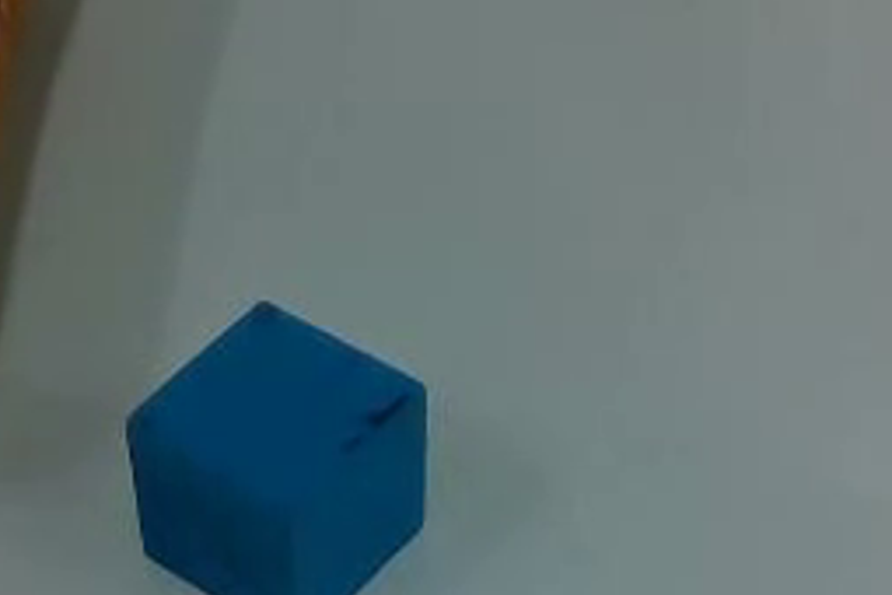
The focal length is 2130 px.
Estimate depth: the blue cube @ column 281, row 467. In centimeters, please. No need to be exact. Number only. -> 47
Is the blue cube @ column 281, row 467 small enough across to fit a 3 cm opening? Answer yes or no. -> No
